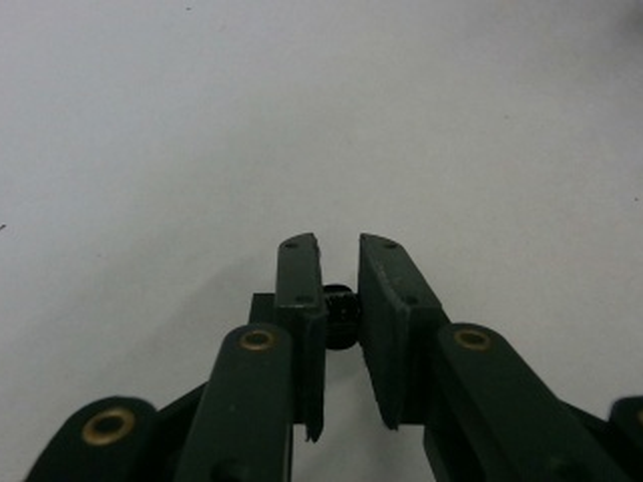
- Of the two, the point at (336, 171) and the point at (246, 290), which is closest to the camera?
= point at (246, 290)
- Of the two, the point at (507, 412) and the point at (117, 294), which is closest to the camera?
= point at (507, 412)
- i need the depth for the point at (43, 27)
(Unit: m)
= 0.181
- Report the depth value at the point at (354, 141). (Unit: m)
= 0.162
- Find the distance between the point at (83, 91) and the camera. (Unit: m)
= 0.166
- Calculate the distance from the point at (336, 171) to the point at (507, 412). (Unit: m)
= 0.112
